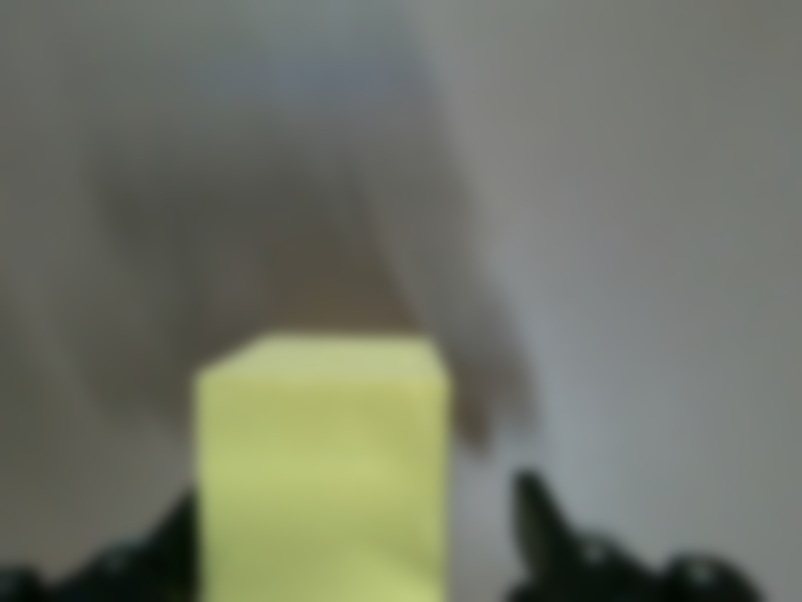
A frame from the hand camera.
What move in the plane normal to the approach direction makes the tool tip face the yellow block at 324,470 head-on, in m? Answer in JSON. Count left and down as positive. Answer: {"left_m": 0.007, "down_m": -0.030}
